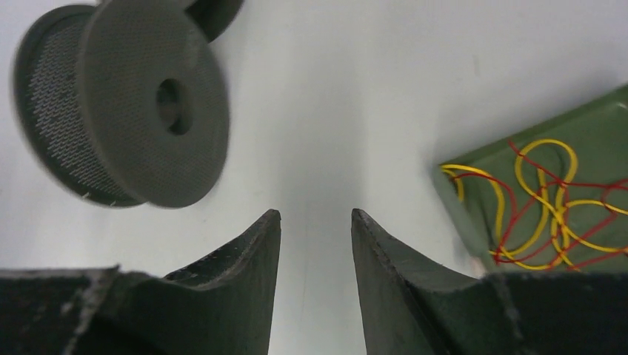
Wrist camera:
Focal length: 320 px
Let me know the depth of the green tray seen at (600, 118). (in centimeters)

The camera is 30.1cm from the green tray seen at (600, 118).

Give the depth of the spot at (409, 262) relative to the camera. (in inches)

3.3in.

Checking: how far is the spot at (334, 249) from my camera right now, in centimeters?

It's 34.6cm away.

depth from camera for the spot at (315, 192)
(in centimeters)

Roughly 36.4cm.

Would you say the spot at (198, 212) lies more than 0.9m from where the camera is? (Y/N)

N

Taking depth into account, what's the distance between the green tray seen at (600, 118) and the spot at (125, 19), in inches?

Roughly 18.0in.

